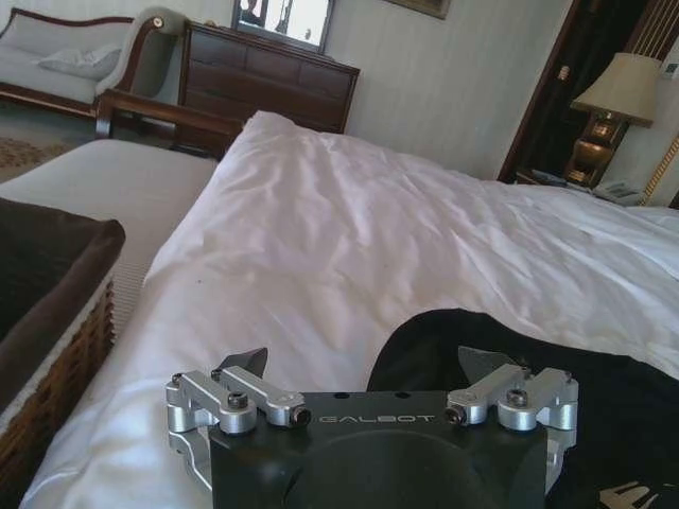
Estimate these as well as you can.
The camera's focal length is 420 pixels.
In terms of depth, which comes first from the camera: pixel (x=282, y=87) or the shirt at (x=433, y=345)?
The shirt at (x=433, y=345)
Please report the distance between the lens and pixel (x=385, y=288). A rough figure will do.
548 mm
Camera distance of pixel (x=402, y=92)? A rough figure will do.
3342 mm
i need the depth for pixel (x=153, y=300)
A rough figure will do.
354 mm
